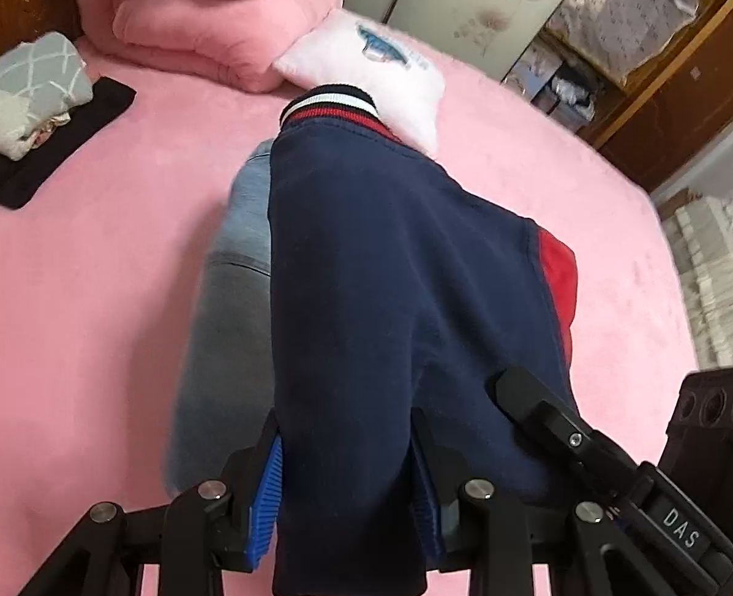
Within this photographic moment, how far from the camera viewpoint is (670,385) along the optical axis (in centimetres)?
92.3

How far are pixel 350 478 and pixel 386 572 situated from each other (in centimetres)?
3.2

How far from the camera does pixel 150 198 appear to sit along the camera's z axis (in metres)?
0.520

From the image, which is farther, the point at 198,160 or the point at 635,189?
the point at 635,189

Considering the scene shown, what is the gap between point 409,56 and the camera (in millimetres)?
872

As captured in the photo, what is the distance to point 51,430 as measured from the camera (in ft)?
1.037

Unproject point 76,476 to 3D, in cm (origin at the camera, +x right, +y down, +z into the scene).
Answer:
(-34.7, 20.7, 30.7)

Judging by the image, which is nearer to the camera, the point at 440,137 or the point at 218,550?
the point at 218,550

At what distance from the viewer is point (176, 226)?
0.518 metres

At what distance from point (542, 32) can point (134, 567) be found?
3150 mm

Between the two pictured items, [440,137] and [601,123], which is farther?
[601,123]

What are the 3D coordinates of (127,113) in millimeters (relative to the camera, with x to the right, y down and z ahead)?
(-480, -391, 581)

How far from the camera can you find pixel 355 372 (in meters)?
0.104

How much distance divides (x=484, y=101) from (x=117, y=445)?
1476 mm

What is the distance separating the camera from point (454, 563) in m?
0.061

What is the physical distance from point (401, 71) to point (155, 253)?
73.2 cm

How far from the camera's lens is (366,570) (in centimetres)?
8.7
